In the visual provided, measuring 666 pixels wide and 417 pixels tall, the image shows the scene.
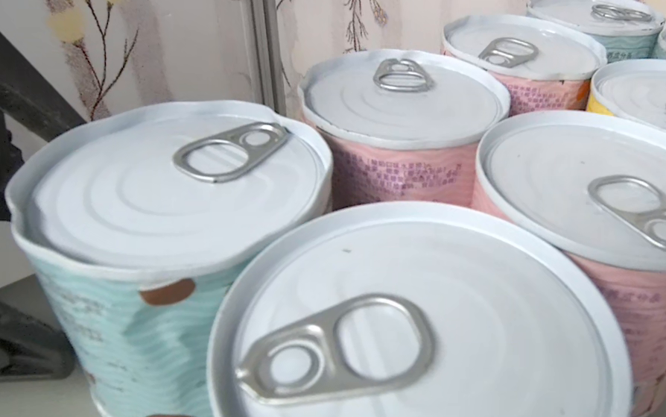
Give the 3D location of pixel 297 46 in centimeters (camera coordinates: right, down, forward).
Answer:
(-4.7, -23.6, 81.8)

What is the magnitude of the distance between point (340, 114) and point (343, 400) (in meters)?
0.103

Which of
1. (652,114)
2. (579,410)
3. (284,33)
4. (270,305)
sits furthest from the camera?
(284,33)

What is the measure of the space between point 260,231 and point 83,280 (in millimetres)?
37

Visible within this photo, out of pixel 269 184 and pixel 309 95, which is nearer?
pixel 269 184

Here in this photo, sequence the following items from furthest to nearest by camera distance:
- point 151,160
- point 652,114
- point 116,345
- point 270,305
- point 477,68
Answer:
point 477,68
point 652,114
point 151,160
point 116,345
point 270,305

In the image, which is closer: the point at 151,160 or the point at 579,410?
the point at 579,410

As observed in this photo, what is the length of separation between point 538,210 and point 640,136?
5.9 centimetres

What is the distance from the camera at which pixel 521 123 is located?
15.7 centimetres

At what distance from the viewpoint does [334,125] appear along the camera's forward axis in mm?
160

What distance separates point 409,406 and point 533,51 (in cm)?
17.8

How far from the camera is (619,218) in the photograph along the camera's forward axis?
11.9cm

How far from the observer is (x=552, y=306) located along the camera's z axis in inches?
3.73

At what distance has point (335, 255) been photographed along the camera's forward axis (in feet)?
0.371

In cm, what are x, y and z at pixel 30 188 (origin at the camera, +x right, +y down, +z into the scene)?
(-7.0, -0.4, 13.5)

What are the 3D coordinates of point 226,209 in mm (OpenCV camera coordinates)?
(-24, 0, 128)

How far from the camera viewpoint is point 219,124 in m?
0.161

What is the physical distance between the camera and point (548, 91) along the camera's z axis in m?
0.193

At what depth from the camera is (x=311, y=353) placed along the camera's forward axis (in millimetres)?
92

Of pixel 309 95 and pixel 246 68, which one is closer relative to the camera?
pixel 309 95

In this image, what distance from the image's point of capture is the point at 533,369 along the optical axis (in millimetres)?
84

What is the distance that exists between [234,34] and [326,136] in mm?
719

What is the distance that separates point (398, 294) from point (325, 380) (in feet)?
0.078
